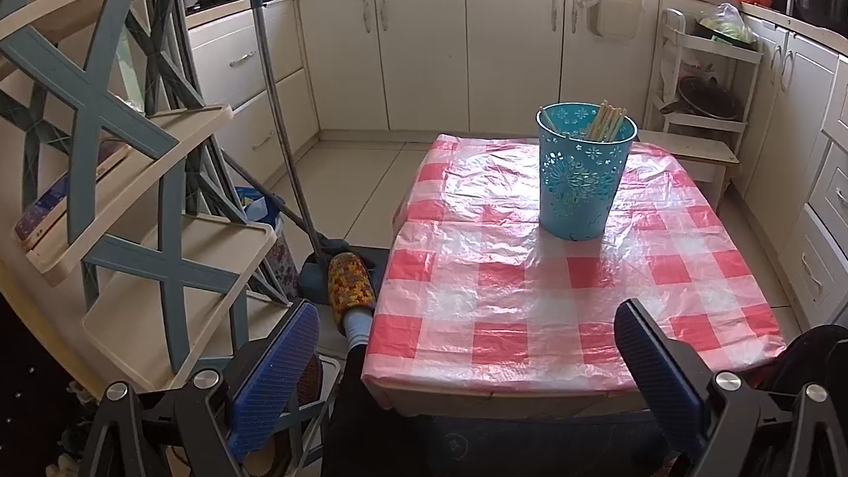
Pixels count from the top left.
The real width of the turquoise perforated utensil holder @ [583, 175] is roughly 11.1 centimetres.
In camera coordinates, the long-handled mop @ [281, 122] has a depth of 62.2 centimetres.
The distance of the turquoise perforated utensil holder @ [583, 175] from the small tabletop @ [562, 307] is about 15.7 centimetres.
